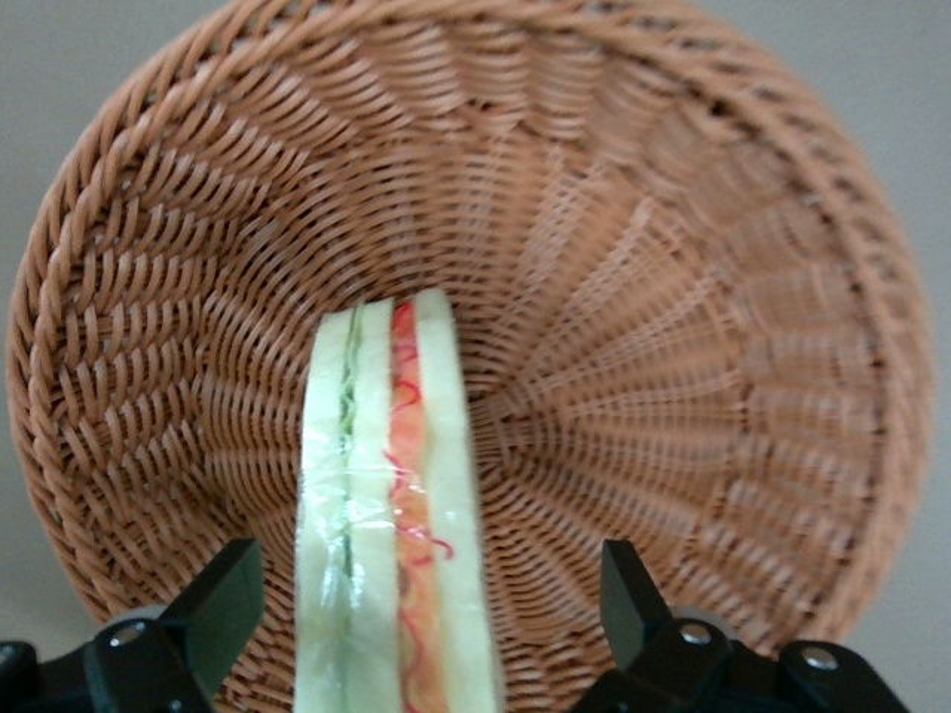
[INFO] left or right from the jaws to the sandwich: left
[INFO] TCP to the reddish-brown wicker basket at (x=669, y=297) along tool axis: 2.3 inches
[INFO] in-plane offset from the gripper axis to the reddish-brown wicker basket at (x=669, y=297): right by 3.2 inches; up by 2.7 inches
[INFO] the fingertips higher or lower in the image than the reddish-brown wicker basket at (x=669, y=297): lower
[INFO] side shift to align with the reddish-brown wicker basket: right by 3.2 inches
